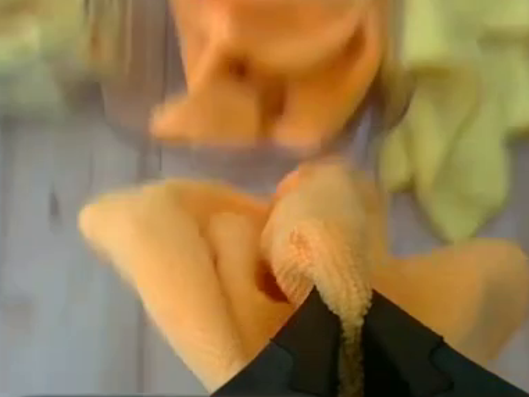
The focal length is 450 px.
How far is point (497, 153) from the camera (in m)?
0.318
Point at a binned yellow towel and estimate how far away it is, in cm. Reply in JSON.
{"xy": [463, 60], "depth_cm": 29.6}
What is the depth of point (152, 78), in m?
0.354
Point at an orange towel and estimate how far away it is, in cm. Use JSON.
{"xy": [278, 28], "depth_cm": 27.3}
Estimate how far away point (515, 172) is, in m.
0.333
